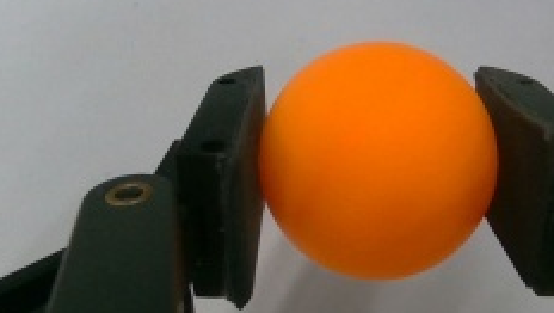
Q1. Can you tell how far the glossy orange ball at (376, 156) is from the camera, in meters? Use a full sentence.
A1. The glossy orange ball at (376, 156) lies at roughly 0.075 m from the camera.

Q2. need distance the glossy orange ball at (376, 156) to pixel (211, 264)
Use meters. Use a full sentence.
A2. The 3D distance between the glossy orange ball at (376, 156) and pixel (211, 264) comes to 0.032 m.

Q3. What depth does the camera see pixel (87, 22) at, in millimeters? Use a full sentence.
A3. The range from the camera to pixel (87, 22) is 170 mm.

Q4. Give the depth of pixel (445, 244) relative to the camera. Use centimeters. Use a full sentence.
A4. Measured from the camera, pixel (445, 244) is 8.0 cm away.

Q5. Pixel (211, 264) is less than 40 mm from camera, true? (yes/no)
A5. no

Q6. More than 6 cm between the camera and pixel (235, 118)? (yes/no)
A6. yes

